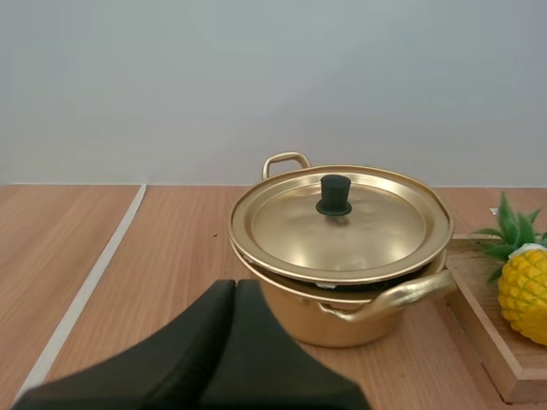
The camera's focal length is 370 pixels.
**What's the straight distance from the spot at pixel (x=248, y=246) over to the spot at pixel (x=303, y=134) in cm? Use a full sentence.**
From the spot at pixel (x=248, y=246) to the spot at pixel (x=303, y=134) it is 24.1 cm.

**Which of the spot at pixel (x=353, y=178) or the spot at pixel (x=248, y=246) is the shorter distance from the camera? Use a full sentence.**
From the camera's viewpoint, the closer of the spot at pixel (x=353, y=178) and the spot at pixel (x=248, y=246) is the spot at pixel (x=248, y=246).

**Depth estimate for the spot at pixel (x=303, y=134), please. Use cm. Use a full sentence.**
The camera is separated from the spot at pixel (x=303, y=134) by 46.3 cm.

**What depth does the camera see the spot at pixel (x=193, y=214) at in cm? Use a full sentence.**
The distance from the camera to the spot at pixel (x=193, y=214) comes out to 43.4 cm.

